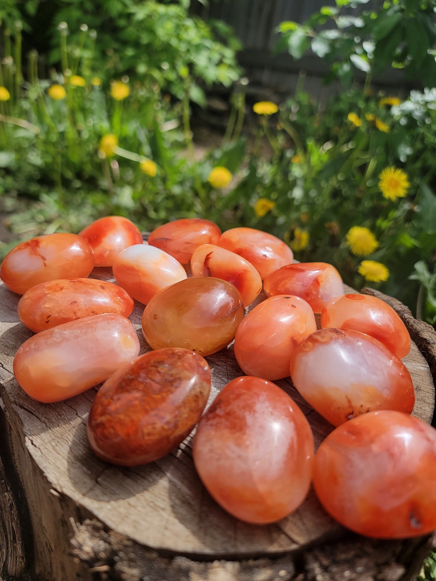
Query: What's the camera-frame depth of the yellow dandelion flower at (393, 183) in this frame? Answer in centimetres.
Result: 59.5 cm.
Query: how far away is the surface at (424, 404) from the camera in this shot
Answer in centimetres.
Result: 34.5 cm.
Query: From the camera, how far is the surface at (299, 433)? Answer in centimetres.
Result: 28.9 cm.
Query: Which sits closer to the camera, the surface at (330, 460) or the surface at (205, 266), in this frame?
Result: The surface at (330, 460).
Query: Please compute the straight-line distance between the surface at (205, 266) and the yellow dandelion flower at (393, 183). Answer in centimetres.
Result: 30.5 cm.
